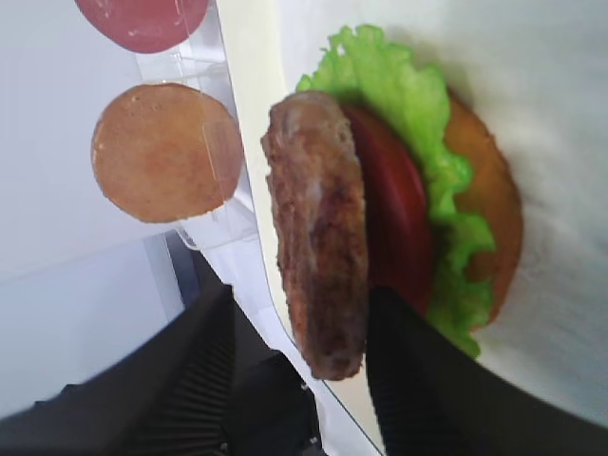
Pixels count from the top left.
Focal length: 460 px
Q: quick check: the point at <566, 189> or the point at <225, 253> closer to cam? Answer in a sentence.
A: That's the point at <566, 189>.
Q: Which one is closer up, the point at <141, 150> or the point at <368, 30>? Answer in a sentence.
A: The point at <368, 30> is nearer the lens.
Q: Report the point-to-point distance between the point at <49, 347> and the tomato slice at pixel <399, 223>. Round it. Tell me briefly.
A: approx 1.00 m
